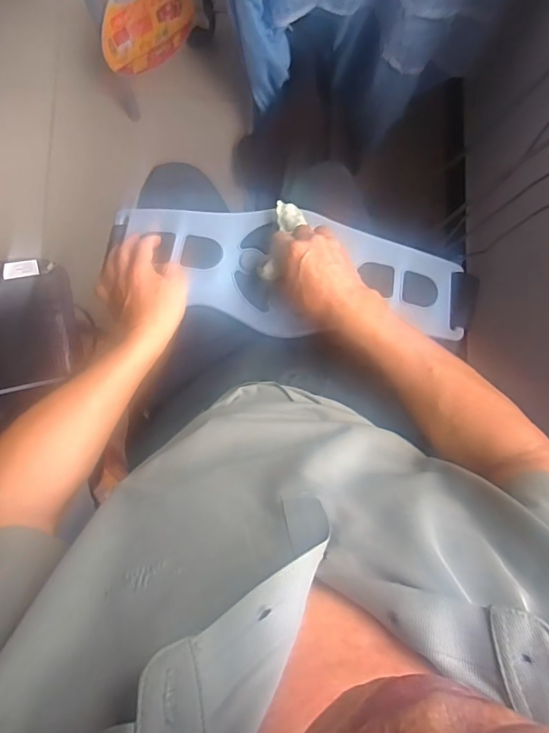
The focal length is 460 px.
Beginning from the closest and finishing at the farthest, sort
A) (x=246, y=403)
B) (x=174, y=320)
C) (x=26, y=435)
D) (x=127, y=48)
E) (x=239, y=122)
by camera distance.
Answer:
(x=26, y=435)
(x=246, y=403)
(x=174, y=320)
(x=127, y=48)
(x=239, y=122)

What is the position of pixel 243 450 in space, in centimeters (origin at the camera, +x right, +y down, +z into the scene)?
(-2.6, 6.9, 37.9)

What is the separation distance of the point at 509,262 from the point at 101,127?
3.427 feet

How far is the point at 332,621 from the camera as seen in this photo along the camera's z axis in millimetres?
221

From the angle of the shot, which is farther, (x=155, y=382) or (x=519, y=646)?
(x=155, y=382)

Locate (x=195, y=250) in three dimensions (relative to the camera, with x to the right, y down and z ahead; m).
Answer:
(-0.101, -0.149, 0.589)

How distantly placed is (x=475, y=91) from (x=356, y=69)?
293 millimetres

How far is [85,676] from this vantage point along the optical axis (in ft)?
0.71

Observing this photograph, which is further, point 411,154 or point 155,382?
point 411,154

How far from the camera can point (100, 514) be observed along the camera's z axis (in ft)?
1.08

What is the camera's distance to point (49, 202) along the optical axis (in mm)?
1213

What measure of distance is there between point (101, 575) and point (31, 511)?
139 millimetres

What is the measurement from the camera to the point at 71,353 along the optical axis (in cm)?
68.9

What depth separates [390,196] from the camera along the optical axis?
1399 mm

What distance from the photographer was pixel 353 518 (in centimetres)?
28.6

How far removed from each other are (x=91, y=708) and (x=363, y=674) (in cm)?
11.9

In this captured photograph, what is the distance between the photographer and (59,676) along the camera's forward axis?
217mm

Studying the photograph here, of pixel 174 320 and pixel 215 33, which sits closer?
pixel 174 320

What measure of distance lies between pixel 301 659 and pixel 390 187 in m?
1.40

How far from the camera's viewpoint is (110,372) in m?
0.46

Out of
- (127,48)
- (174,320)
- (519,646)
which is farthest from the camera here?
(127,48)

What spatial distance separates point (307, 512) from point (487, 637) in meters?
0.12

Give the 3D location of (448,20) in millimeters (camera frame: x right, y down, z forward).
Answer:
(286, -568, 756)
